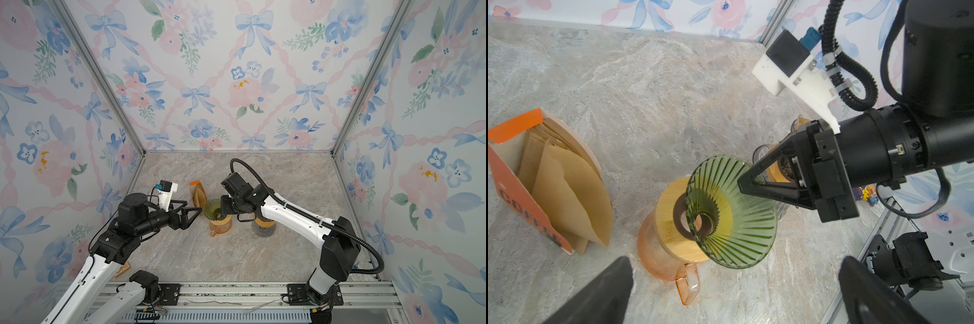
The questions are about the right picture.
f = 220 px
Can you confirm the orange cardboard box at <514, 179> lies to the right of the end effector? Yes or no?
no

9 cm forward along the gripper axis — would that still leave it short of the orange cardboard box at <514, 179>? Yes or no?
yes

